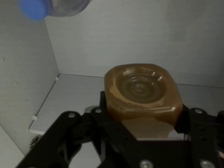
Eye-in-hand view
Quick one: depth of the point at (126, 143) (cm)? Tell me briefly.
8.4 cm.

Which of the bottle @ (142, 93) or the point at (216, 112) is the shorter distance from the camera? Tell me briefly.
I'd say the bottle @ (142, 93).

Which has more distance from the camera: the point at (171, 57) or the point at (78, 149)? Tell me briefly.
the point at (171, 57)

